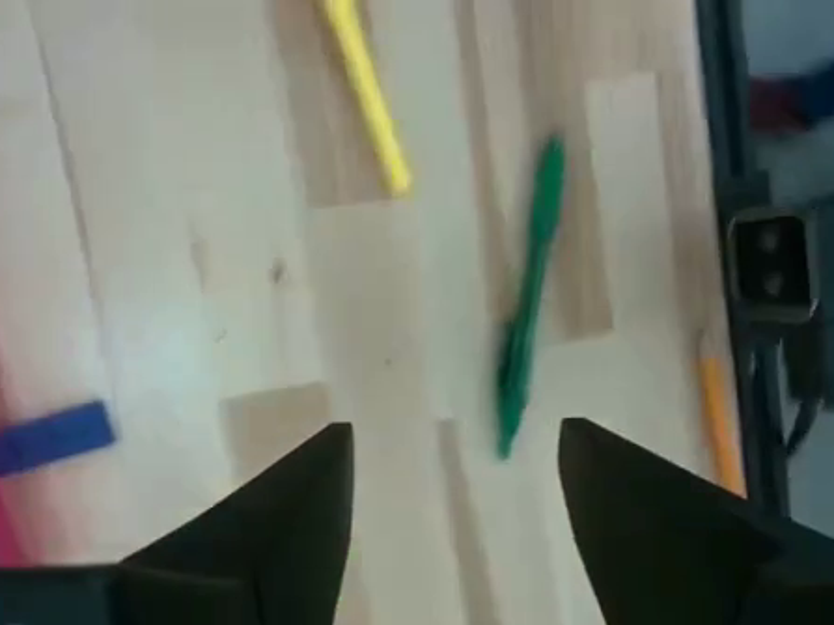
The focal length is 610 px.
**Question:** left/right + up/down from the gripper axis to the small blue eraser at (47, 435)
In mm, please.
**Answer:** 156 millimetres left and 66 millimetres down

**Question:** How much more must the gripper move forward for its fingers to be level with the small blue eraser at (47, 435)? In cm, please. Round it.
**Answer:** approx. 12 centimetres

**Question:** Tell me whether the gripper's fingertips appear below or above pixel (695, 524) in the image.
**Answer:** above

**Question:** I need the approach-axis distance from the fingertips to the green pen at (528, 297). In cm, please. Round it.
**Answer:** approx. 15 centimetres

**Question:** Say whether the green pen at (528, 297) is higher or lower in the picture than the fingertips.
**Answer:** higher

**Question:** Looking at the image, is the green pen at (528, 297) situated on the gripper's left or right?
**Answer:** right

